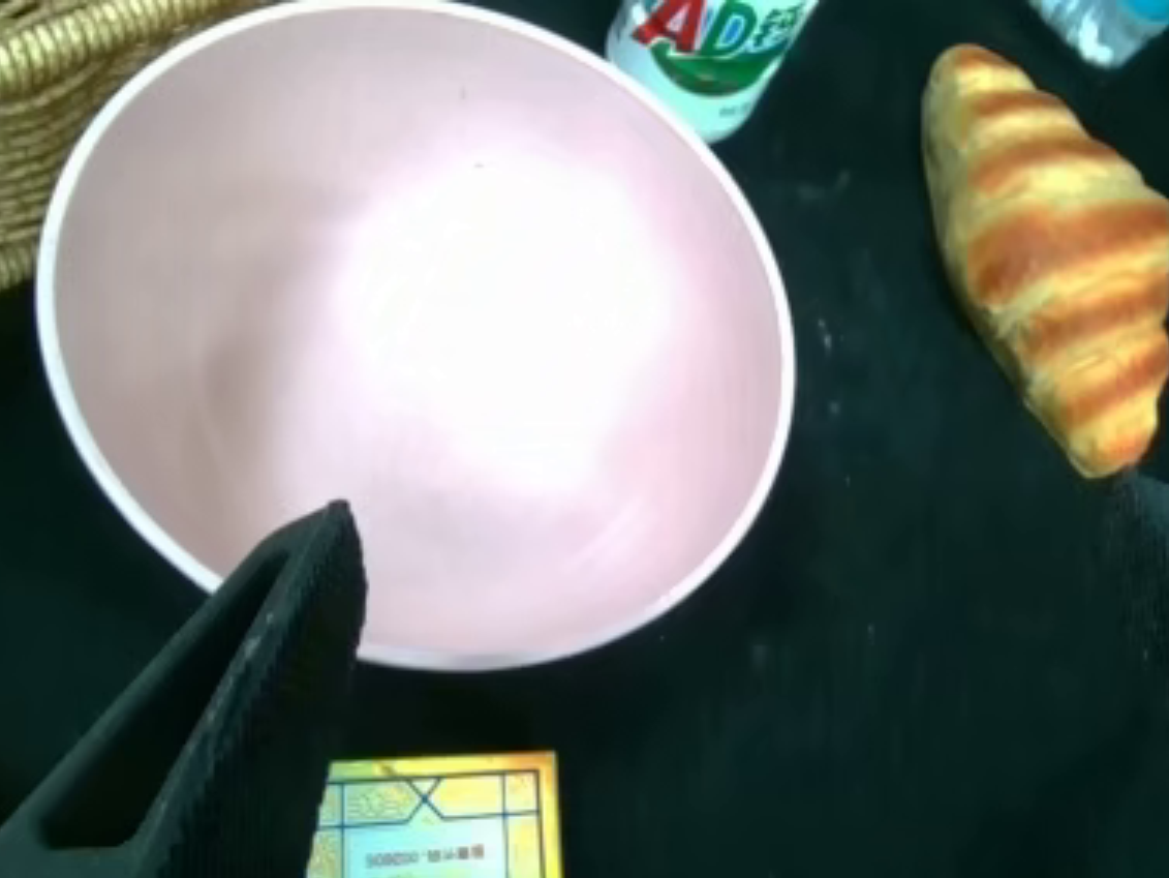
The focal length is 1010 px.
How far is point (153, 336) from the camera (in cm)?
21.1
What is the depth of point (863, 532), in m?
0.298
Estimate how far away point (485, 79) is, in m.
0.234
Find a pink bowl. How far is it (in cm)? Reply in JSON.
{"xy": [410, 299], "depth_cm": 26.0}
